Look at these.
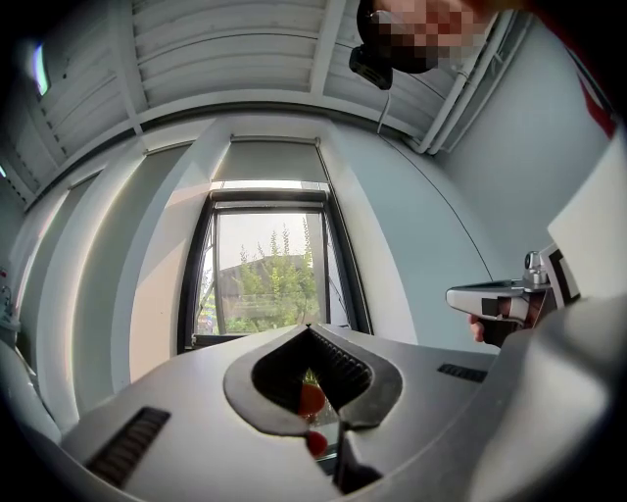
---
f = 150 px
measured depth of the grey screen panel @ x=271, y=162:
90.8 cm
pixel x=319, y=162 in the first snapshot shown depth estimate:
101.3 cm
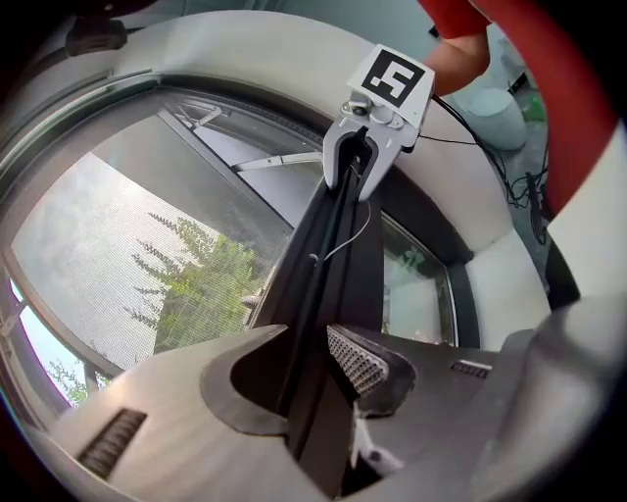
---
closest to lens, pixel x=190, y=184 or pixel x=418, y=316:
Pixel x=190, y=184
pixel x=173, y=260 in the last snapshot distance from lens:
31.1 cm
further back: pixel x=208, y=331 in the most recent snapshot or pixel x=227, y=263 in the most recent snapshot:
Pixel x=227, y=263 in the most recent snapshot
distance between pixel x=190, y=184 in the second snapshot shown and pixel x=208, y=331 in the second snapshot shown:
44.7 cm
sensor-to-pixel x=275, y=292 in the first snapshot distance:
87.4 cm
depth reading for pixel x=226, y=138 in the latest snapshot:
37.9 cm
